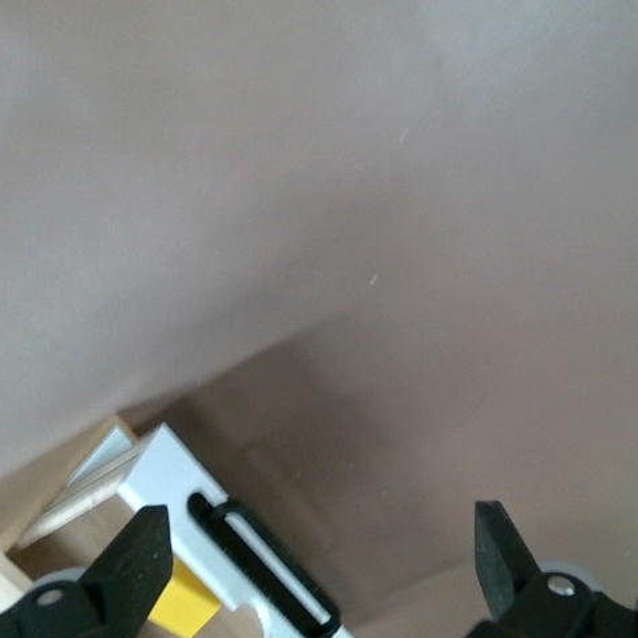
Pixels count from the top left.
In the plane perpendicular to the gripper's axis, the tool must move to align with the yellow block by one hundred thirty-four millimetres to the left and two hundred fourteen millimetres down.
In this image, the depth of the yellow block is roughly four hundred forty-two millimetres.
